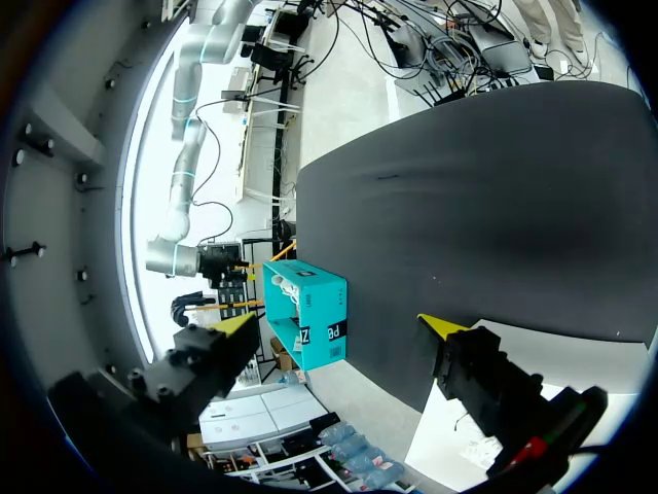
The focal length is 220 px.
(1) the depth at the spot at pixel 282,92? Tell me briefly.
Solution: Somewhere near 303 cm.
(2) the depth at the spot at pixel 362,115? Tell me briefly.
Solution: Somewhere near 166 cm.
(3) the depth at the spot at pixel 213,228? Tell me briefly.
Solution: Somewhere near 284 cm.
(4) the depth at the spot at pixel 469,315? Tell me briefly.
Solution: Somewhere near 32 cm.
